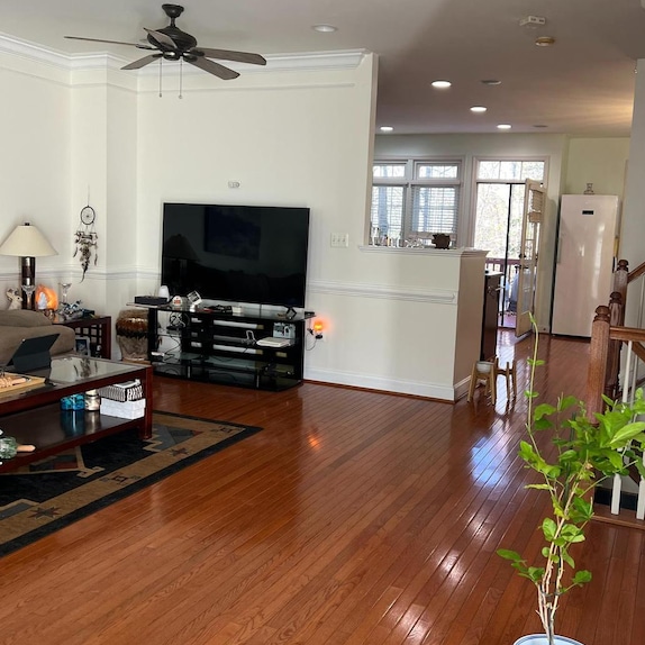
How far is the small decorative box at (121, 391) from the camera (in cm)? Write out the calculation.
Endpoints: (101, 398), (143, 388)
Real size ≈ 26.0 cm
Apparent size = √((143 - 101)² + (398 - 388)²) = 43 px
Focal length ≈ 680 px
Distance = focal length × real size / apparent size = 680 × 26.0 / 43 = 411.2 cm
